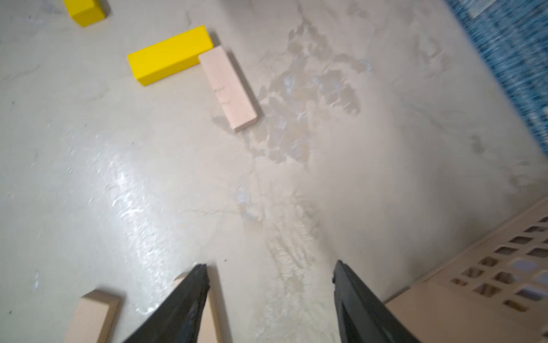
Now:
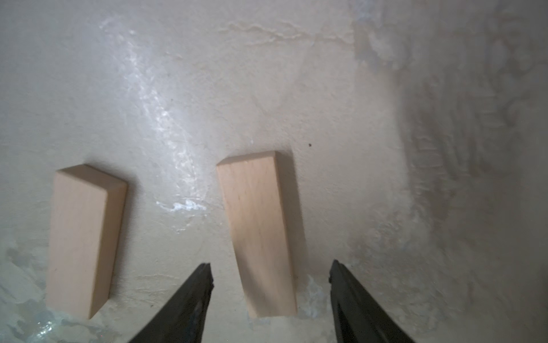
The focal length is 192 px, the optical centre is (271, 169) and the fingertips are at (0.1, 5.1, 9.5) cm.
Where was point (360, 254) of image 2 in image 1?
[263, 324]
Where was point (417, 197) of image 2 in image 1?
[285, 281]
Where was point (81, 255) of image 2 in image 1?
out of view
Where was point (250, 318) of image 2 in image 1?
out of view
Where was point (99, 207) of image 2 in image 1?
[102, 317]
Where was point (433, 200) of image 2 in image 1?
[294, 282]
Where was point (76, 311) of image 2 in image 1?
out of view
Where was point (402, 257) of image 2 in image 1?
[287, 322]
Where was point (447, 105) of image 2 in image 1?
[286, 232]
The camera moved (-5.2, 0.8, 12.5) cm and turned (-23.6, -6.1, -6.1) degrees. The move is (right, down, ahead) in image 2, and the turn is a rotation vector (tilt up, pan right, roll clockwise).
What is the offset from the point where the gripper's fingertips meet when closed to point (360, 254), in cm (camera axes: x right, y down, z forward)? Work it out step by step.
Match in image 1: (263, 324)
Lens distortion: small
Corrected for the turn = (263, 324) rotated by (23.6, 6.1, 6.1) degrees = (274, 221)
Shift in x = 274 - 360 = -86 px
Pixels from centre = 274 - 271 = 3 px
Depth = (focal length · move right - pixels from centre · move ahead) / shift = (192 · (-5.2) - 3 · 12.5) / (-86) = (-998.4 - 37.5) / (-86) = -1035.9 / (-86) = 12.0 cm
Right of the camera ≈ 5.6 cm
Down from the camera ≈ 5.0 cm
Offset = (right, down, depth) - fingertips = (5.6, 5.0, 12.0) - (0.1, 5.1, 9.5) = (5.5, -0.1, 2.5) cm
If I closed now, would that point be between the fingertips? no
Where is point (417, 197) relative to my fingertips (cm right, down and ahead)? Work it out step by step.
Match in image 1: (285, 281)
Lens distortion: small
Corrected for the turn = (285, 281) rotated by (23.6, 6.1, 6.1) degrees = (296, 194)
Shift in x = 296 - 417 = -121 px
Pixels from centre = 296 - 271 = 25 px
Depth = (focal length · move right - pixels from centre · move ahead) / shift = (192 · (-5.2) - 25 · 12.5) / (-121) = (-998.4 - 312.5) / (-121) = -1310.9 / (-121) = 10.8 cm
Right of the camera = (x - centre x) · depth / focal length = (417 - 271) · 10.8 / 192 = 8.2 cm
Down from the camera = (y - centre y) · depth / focal length = (197 - 169) · 10.8 / 192 = 1.6 cm
Offset = (right, down, depth) - fingertips = (8.2, 1.6, 10.8) - (0.1, 5.1, 9.5) = (8.1, -3.5, 1.3) cm
If I closed now, would that point be between the fingertips? no
